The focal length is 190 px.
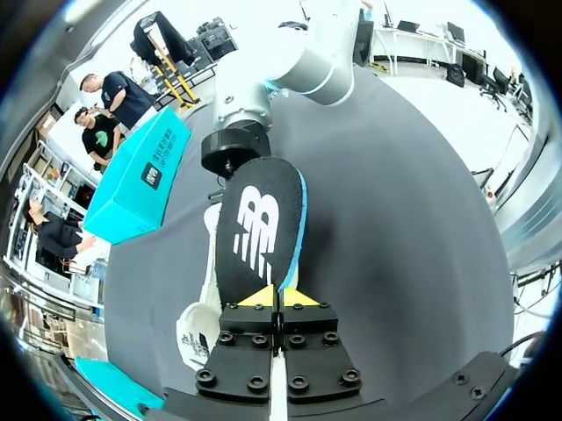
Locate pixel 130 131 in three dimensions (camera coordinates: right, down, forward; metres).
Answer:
(-1.465, -0.826, 1.238)

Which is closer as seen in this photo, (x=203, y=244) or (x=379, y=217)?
(x=379, y=217)

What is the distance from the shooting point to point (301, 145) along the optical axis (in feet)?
1.119

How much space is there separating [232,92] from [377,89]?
0.410 meters

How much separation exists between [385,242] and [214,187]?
12.67 inches

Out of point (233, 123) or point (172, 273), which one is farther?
point (172, 273)

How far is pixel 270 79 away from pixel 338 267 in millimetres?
292

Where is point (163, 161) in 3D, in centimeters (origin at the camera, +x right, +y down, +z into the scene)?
(-30.4, -14.0, 40.5)

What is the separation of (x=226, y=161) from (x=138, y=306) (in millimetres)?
378

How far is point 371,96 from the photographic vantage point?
0.366m

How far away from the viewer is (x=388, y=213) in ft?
0.751

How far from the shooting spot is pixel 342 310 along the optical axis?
0.194 meters

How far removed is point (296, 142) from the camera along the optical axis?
1.146ft

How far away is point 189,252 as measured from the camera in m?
0.305

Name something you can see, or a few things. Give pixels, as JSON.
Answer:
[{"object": "insole", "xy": [260, 229]}]

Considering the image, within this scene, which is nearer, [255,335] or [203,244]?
[255,335]

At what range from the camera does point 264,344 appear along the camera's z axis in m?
0.064

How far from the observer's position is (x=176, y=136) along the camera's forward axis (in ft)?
1.518
